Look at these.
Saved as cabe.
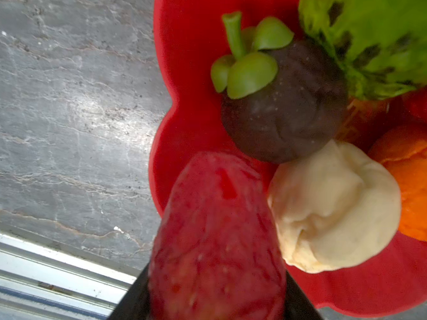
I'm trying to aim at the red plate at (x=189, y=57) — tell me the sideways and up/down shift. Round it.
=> left 1 cm / up 8 cm
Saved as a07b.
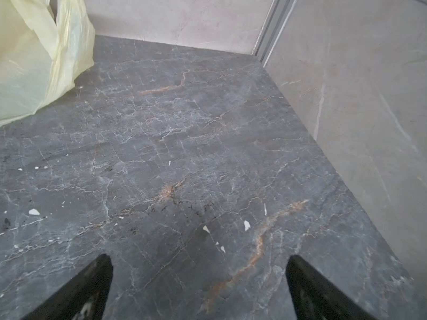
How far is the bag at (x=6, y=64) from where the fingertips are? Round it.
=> about 31 cm
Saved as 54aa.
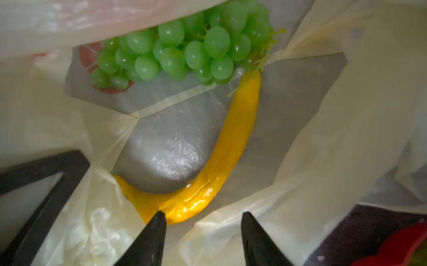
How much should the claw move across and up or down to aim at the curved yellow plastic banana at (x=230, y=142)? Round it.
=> right 3 cm / up 1 cm
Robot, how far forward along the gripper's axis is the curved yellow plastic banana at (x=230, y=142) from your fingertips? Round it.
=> about 6 cm
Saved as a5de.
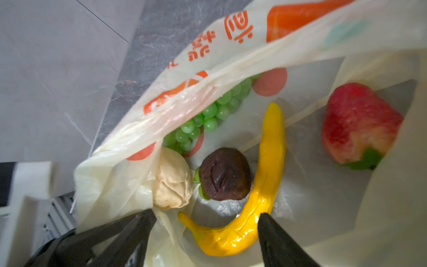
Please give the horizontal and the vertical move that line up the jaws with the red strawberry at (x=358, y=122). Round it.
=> right 12 cm / up 4 cm
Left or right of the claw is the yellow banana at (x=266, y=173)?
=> right
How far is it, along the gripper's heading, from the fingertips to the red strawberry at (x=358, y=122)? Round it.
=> about 5 cm
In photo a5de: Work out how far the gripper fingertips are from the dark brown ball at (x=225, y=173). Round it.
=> about 7 cm
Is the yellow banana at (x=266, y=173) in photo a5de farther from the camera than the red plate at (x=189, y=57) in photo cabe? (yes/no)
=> yes
